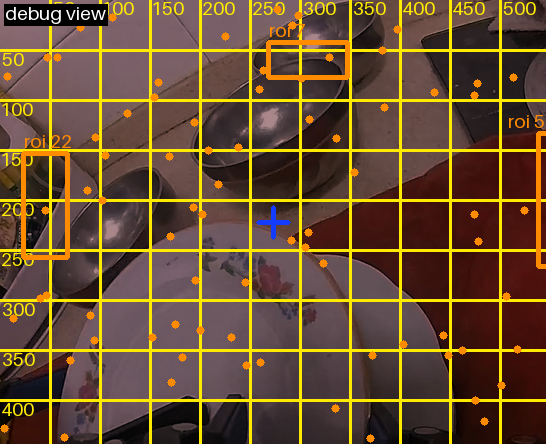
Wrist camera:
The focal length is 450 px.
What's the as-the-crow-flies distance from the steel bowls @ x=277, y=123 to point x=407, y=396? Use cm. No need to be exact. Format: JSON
{"result_cm": 22}
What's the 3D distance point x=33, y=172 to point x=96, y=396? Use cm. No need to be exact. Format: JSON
{"result_cm": 32}
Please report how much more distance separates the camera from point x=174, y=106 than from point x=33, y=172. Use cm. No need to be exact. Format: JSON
{"result_cm": 7}
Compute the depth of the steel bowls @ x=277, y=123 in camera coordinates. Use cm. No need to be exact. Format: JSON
{"result_cm": 32}
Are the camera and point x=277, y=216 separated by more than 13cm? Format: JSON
{"result": true}
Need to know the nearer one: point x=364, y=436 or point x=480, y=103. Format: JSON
{"result": "point x=364, y=436"}
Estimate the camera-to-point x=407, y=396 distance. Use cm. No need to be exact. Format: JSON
{"result_cm": 15}
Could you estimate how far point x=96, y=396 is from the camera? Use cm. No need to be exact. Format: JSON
{"result_cm": 19}
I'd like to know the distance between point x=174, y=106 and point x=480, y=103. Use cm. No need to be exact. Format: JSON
{"result_cm": 34}
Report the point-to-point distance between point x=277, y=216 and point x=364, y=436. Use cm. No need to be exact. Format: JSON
{"result_cm": 20}
